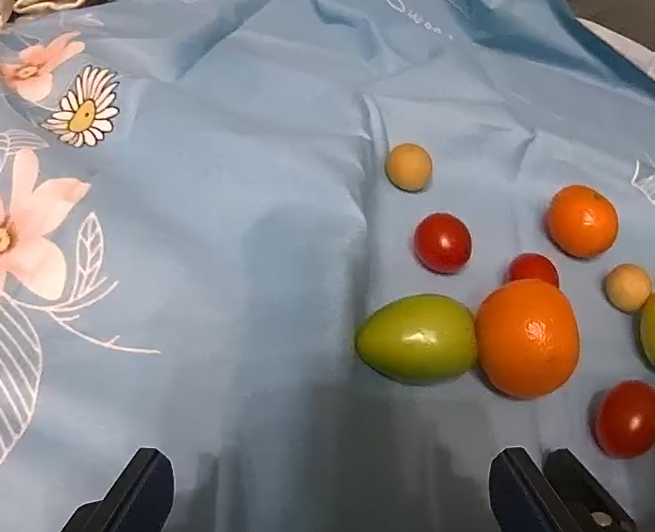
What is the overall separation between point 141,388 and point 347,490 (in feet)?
0.27

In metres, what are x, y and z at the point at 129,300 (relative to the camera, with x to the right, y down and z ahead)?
(-0.079, 0.012, 0.187)

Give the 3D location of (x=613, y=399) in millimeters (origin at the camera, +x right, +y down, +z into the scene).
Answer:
(113, 50, 167)

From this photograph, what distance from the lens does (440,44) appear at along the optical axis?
0.44 metres

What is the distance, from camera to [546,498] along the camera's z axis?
84mm

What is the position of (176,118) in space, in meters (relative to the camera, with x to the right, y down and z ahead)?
(-0.082, -0.081, 0.253)

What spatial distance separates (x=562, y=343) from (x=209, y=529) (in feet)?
0.45

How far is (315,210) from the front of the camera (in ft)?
0.67

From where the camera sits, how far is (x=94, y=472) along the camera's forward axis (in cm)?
13.8

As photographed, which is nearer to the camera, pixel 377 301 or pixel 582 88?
pixel 377 301

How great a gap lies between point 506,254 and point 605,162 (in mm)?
120

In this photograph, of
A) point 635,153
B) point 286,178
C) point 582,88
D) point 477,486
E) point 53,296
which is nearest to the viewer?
point 477,486

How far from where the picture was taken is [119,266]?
7.63 inches

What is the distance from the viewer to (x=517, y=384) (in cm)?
16.7

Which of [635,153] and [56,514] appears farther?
[635,153]

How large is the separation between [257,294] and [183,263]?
36mm

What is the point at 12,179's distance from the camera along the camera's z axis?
0.21 metres

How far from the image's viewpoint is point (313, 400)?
16.9cm

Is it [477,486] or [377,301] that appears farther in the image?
[377,301]

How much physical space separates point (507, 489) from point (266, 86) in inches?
10.08

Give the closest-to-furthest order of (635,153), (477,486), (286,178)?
(477,486)
(286,178)
(635,153)

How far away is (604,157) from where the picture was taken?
290mm

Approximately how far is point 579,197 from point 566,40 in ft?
1.20
